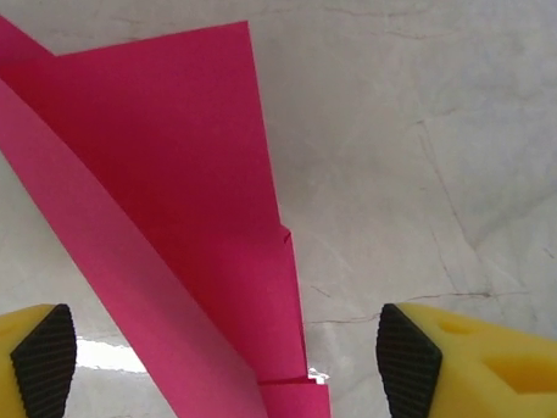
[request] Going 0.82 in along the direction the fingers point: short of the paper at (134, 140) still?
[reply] yes
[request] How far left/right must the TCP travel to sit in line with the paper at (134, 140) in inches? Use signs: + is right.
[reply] -0.9
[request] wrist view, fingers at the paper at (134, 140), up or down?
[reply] up
